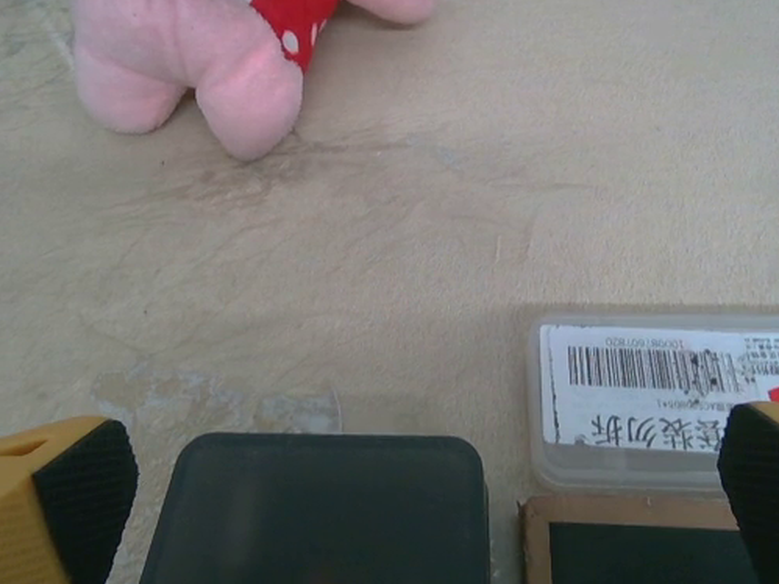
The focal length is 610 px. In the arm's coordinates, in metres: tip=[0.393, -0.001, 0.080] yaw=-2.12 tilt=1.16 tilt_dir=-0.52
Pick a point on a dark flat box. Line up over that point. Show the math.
Dark flat box: pixel (314, 514)
Where the gripper would land: (431, 506)
Gap right in the picture: about -0.024 m
Gap up in the picture: about -0.002 m
Picture right, in the arm's axes = (cos(yaw), sin(yaw)) = (cos(-2.12), sin(-2.12)) = (-0.522, -0.853)
Picture up, in the arm's axes = (-sin(yaw), cos(yaw)) = (0.853, -0.522)
Move = gap right * picture right + gap up * picture up = -0.024 * (-0.522, -0.853) + (-0.002) * (0.853, -0.522) = (0.011, 0.022) m
Target = tip + move = (0.393, -0.001) + (0.011, 0.022) = (0.404, 0.021) m
Distance to move = sqrt(0.011^2 + 0.022^2) = 0.025 m
Lined up before moving (within 0.02 m)? 0.025 >= 0.02, so no
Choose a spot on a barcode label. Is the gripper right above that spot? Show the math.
Barcode label: pixel (703, 381)
Where the gripper would land: (431, 506)
Gap right in the picture: about 0.065 m
Gap up in the picture: about 0.029 m
Picture right, in the arm's axes = (cos(yaw), sin(yaw)) = (cos(-2.12), sin(-2.12)) = (-0.522, -0.853)
Picture up, in the arm's axes = (-sin(yaw), cos(yaw)) = (0.853, -0.522)
Move = gap right * picture right + gap up * picture up = 0.065 * (-0.522, -0.853) + 0.029 * (0.853, -0.522) = (-0.009, -0.071) m
Target = tip + move = (0.393, -0.001) + (-0.009, -0.071) = (0.384, -0.072) m
Distance to move = sqrt((-0.009)^2 + (-0.071)^2) = 0.072 m
Lined up (within 0.02 m)? 0.072 >= 0.02, so no
